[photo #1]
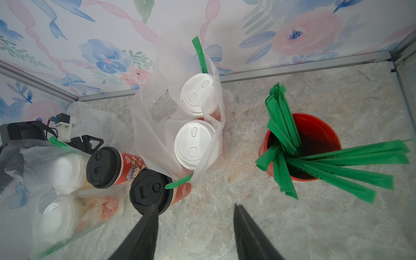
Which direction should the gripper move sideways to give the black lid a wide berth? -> right
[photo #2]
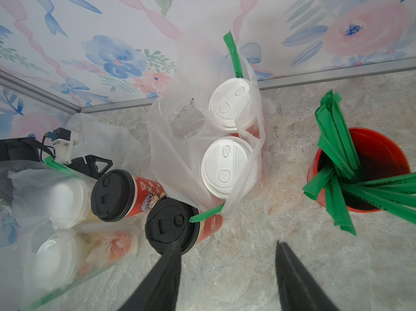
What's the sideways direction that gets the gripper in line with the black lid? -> left
